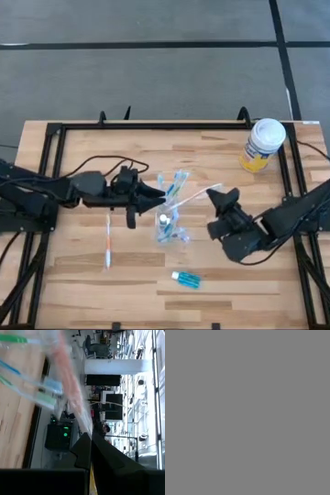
- Tell me which of the spot at (148, 348) and the spot at (108, 397) is more distant from the lens.
A: the spot at (148, 348)
B: the spot at (108, 397)
- A
- What is the depth value of the spot at (151, 358)?
A: 14.6 ft
B: 7.5 ft
- A
- How far does the camera sit from the spot at (132, 423)?
A: 14.1 ft
B: 8.7 ft
- A
- Tell me how far into the scene the spot at (141, 423) sits, measured from the camera.
A: 20.2 ft
B: 29.4 ft
C: 13.9 ft
- C
